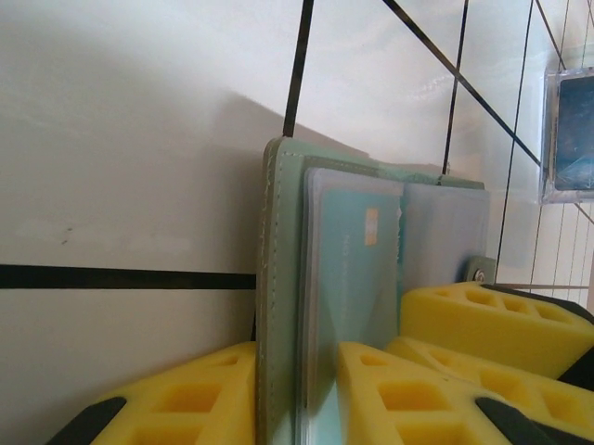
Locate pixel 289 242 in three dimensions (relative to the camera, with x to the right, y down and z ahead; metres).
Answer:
(-0.001, 0.004, 0.089)

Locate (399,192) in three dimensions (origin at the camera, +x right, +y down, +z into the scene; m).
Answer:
(0.036, -0.011, 0.128)

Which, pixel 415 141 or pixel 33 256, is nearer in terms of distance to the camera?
pixel 33 256

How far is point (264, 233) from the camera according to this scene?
0.086 meters

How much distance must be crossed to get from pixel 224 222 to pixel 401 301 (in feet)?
0.254

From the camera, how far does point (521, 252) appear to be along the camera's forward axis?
279 mm

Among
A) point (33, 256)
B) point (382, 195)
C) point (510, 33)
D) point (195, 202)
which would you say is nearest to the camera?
point (33, 256)

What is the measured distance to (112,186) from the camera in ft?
0.228

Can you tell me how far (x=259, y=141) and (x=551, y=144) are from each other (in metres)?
0.299

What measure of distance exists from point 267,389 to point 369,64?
10.5 centimetres

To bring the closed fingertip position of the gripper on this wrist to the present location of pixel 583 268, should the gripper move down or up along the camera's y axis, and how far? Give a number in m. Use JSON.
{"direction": "down", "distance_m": 0.029}

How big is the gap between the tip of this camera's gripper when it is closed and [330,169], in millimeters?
52

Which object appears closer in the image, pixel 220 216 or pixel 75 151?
pixel 75 151

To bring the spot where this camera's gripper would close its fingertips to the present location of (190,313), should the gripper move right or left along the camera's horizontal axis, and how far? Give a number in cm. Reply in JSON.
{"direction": "left", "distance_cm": 2.5}

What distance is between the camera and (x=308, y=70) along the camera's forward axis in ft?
0.339

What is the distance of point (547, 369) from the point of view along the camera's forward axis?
0.117m

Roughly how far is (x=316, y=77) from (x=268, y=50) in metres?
0.018

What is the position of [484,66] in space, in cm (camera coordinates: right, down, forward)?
(10.1, -8.5, 19.4)

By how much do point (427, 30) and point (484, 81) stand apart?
6.8 centimetres

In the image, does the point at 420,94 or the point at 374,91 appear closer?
the point at 374,91

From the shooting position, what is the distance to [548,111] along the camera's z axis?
29.0 centimetres

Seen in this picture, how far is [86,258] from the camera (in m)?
0.067

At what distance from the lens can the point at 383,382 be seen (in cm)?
6.9

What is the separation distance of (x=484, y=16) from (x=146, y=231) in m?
0.206

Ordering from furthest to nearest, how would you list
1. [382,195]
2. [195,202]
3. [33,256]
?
1. [382,195]
2. [195,202]
3. [33,256]

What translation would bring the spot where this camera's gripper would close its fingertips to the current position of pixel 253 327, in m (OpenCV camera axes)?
(-0.012, -0.007, 0.003)

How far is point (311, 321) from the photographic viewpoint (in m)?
0.092
